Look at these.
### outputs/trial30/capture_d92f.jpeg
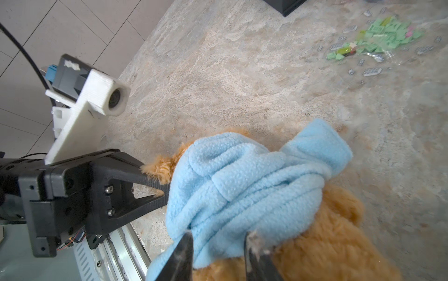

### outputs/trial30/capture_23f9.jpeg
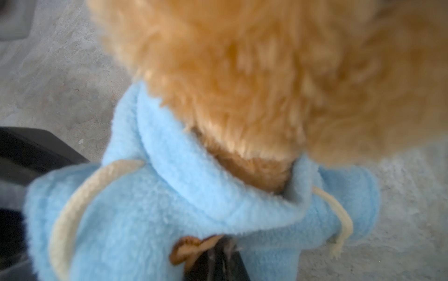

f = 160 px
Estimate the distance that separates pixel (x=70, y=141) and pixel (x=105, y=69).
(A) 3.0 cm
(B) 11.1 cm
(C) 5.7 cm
(B) 11.1 cm
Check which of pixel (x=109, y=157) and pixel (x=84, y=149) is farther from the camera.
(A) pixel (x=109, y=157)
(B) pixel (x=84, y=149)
(B) pixel (x=84, y=149)
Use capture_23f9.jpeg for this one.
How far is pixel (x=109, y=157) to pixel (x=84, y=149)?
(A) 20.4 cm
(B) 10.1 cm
(A) 20.4 cm
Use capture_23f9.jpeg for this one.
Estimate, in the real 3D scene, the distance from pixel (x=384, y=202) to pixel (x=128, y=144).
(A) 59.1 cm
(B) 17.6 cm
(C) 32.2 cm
(B) 17.6 cm
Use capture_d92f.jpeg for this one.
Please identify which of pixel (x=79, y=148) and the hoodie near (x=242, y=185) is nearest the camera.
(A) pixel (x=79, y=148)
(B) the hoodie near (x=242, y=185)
(B) the hoodie near (x=242, y=185)
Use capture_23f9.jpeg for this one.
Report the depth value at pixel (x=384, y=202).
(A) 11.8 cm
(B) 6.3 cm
(A) 11.8 cm
